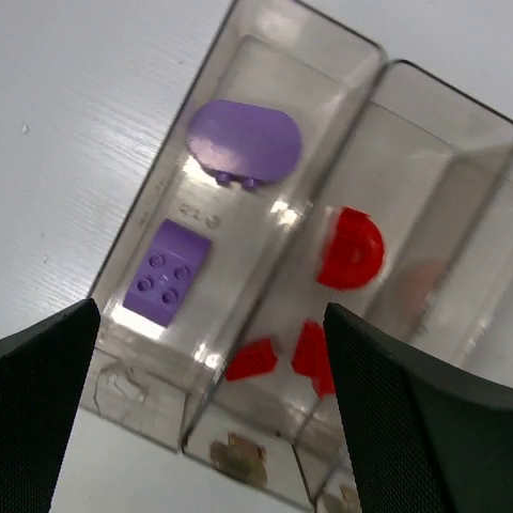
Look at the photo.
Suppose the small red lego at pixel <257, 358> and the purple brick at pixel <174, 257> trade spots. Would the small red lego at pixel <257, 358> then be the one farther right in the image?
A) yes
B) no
B) no
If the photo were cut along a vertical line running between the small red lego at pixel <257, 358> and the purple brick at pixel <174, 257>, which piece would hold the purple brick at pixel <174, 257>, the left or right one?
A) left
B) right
A) left
